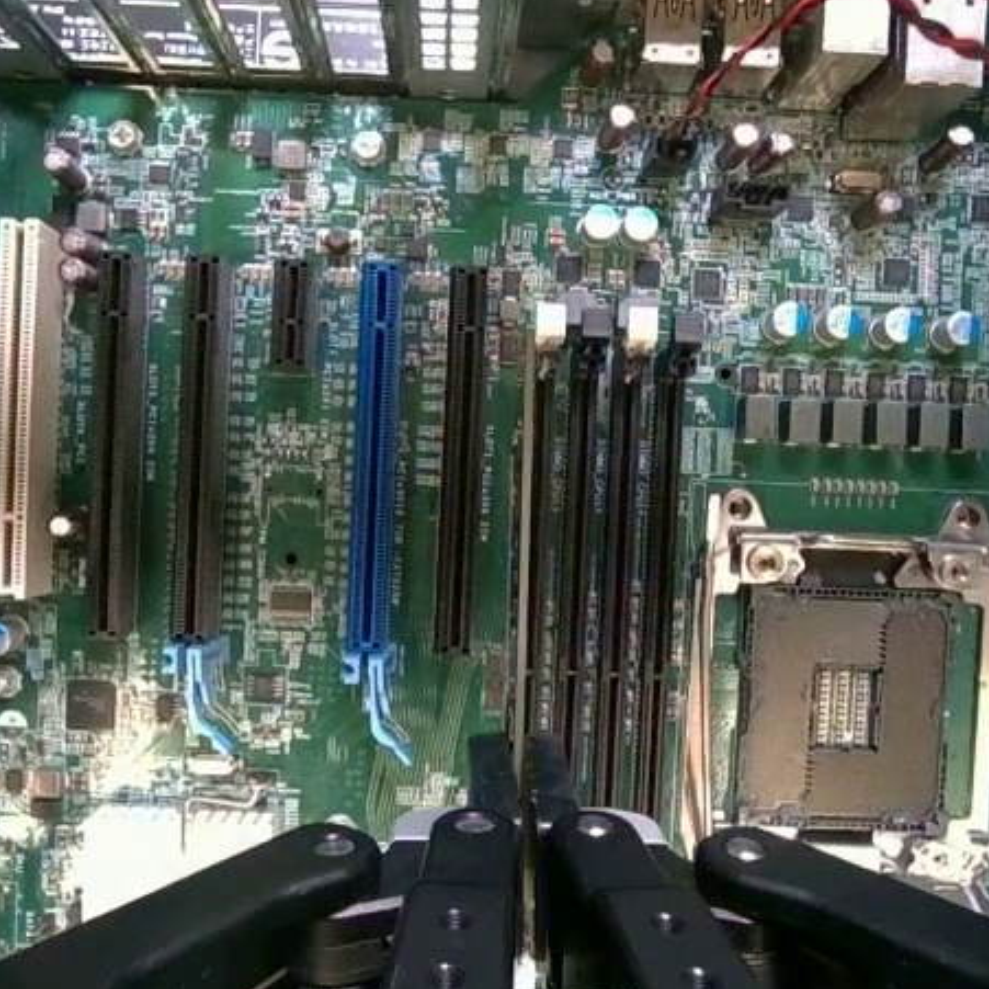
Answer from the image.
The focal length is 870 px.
Along the camera's viewing axis, the ram at (x=531, y=555) is 20.4 cm out.
The estimated width of the empty CPU socket at (x=845, y=696) is 4.9 cm.
The empty CPU socket at (x=845, y=696) lies at a distance from the white latch at (x=549, y=321) of about 11.5 cm.
